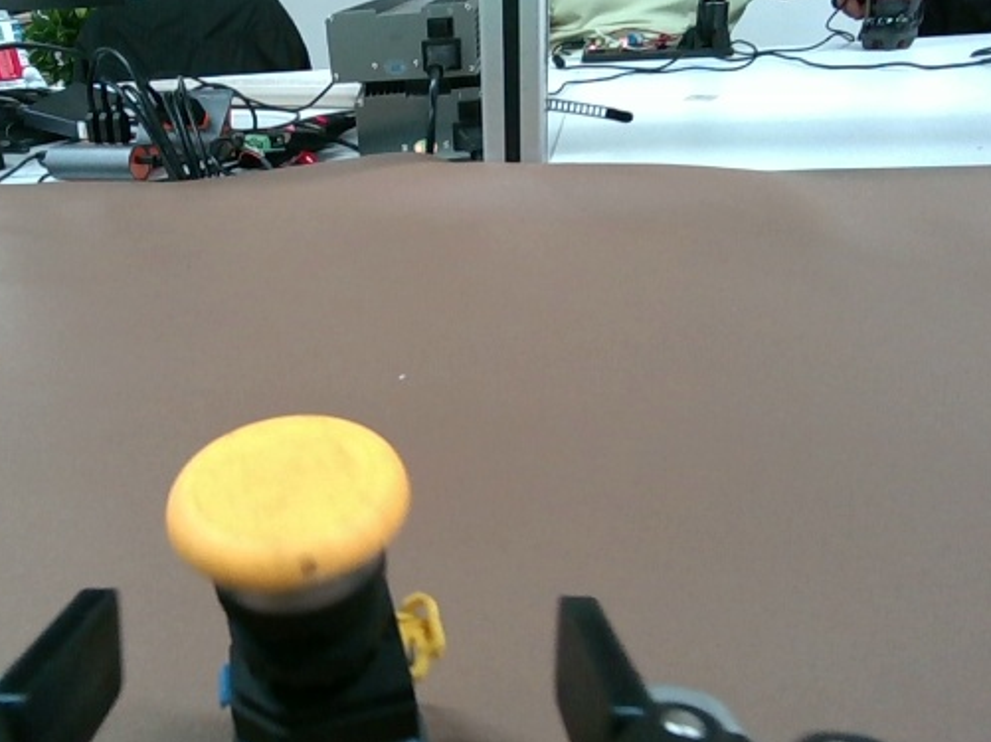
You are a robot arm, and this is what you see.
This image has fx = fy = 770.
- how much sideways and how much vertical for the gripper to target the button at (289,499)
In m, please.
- Left: 0.004 meters and up: 0.044 meters.
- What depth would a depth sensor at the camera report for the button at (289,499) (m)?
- 0.114 meters.
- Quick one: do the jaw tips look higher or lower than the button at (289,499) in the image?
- Lower.
